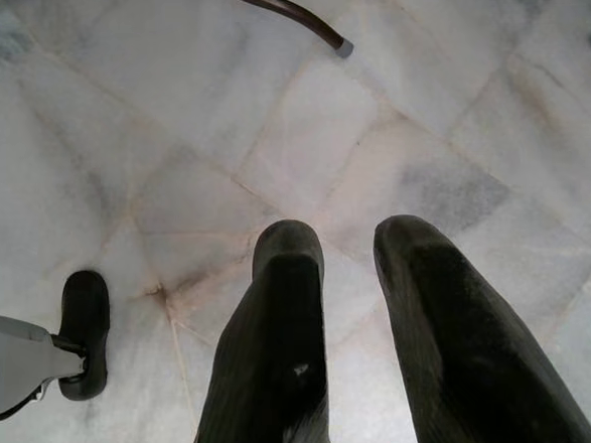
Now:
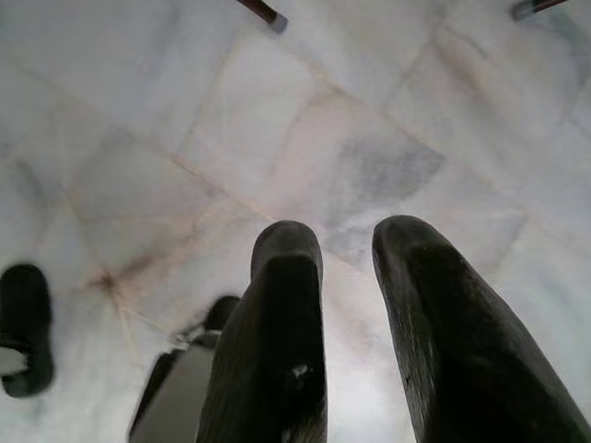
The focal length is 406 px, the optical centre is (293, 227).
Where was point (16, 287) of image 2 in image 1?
[80, 292]
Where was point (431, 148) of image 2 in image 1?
[496, 179]
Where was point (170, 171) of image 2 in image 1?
[229, 189]
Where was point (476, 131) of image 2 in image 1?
[546, 163]
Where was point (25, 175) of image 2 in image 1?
[95, 186]
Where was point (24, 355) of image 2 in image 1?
[81, 359]
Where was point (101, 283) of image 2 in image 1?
[156, 294]
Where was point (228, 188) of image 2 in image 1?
[284, 209]
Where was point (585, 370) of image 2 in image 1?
out of view
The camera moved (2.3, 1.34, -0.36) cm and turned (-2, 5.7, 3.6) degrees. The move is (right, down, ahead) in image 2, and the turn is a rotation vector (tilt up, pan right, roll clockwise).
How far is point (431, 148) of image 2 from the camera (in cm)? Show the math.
Same point in image 1: (496, 179)
Lens distortion: small
Without the rotation = (496, 179) rotated by (2, -5.7, -3.6) degrees = (445, 156)
Parallax in x = 445 - 431 = 14 px
Pixels from centre = 445 - 293 = 152 px
Depth = (focal length · move right - pixels from centre · move ahead) / parallax = (406 · 2.3 - 152 · (-0.36)) / 14 = (933.8 - (-54.72)) / 14 = 988.52 / 14 = 70.6 cm
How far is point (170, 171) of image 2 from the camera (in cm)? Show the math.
Same point in image 1: (229, 189)
Lens distortion: small
Without the rotation = (229, 189) rotated by (2, -5.7, -3.6) degrees = (184, 179)
Parallax in x = 184 - 170 = 14 px
Pixels from centre = 184 - 293 = -109 px
Depth = (focal length · move right - pixels from centre · move ahead) / parallax = (406 · 2.3 - (-109) · (-0.36)) / 14 = (933.8 - 39.24) / 14 = 894.56 / 14 = 63.9 cm
